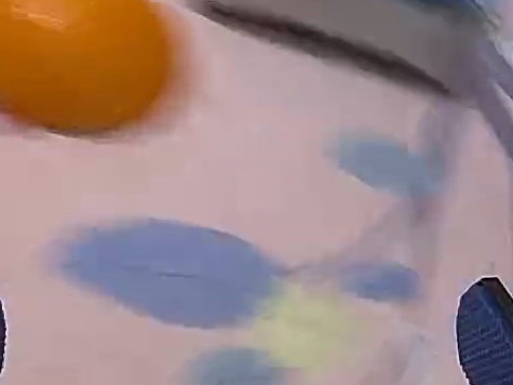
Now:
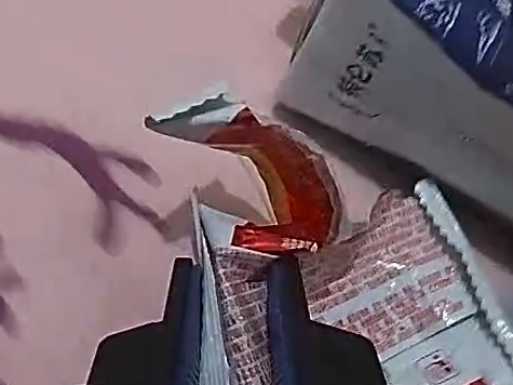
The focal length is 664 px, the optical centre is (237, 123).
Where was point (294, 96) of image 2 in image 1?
[201, 0]
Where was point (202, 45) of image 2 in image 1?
out of view
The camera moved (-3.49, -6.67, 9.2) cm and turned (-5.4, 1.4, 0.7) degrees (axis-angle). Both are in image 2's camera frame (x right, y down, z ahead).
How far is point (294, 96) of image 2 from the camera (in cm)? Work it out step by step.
Same point in image 1: (201, 0)
Lens distortion: small
Corrected for the turn = (201, 0) rotated by (5.4, -1.4, -0.7) degrees = (182, -66)
Shift in y = -66 - 96 = -162 px
Pixels from centre = -66 - 123 = -189 px
Depth = (focal length × move down - pixels from centre × move ahead) / shift = (664 × (-6.67) - (-189) × 9.2) / (-162) = (-4428.88 - (-1738.8)) / (-162) = -2690.08 / (-162) = 16.6 cm
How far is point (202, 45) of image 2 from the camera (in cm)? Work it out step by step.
Same point in image 1: out of view, so can't triangulate
Depth ≈ 17.6 cm
